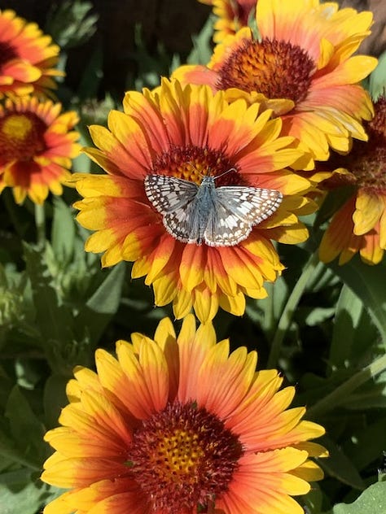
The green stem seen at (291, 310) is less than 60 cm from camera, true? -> Yes
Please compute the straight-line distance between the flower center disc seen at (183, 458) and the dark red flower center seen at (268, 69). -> 10.2 cm
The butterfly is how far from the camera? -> 21.5 cm
